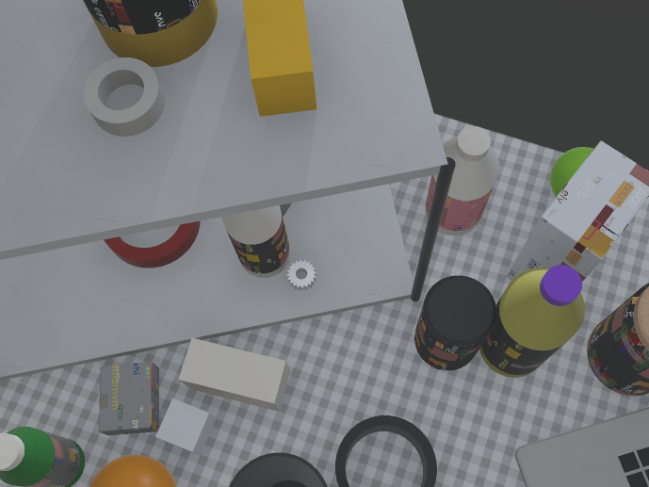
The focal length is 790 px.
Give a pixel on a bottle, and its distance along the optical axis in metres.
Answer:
(534, 319), 0.647 metres

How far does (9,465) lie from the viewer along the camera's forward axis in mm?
656

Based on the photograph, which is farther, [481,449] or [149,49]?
[481,449]

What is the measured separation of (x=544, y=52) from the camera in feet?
3.633

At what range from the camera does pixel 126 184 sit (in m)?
0.535

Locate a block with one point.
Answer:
(278, 39)

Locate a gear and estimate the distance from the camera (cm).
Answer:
(301, 268), 82.6 cm

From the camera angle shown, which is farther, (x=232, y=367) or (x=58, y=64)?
(x=232, y=367)

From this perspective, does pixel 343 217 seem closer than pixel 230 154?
No

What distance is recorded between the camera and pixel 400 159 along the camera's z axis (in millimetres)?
534

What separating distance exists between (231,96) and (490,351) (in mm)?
378

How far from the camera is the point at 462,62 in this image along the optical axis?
3.942 ft

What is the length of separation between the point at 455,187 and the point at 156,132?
0.316 meters

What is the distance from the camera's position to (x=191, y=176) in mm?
535

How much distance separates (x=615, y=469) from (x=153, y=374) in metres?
0.462

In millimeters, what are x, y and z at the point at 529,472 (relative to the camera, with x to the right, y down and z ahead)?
(198, 221, 759)

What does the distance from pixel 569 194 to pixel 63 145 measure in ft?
1.377

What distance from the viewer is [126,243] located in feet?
2.721

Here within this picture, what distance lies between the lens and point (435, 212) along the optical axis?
599 mm

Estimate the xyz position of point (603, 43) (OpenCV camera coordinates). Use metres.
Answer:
(0.373, -0.267, 1.047)
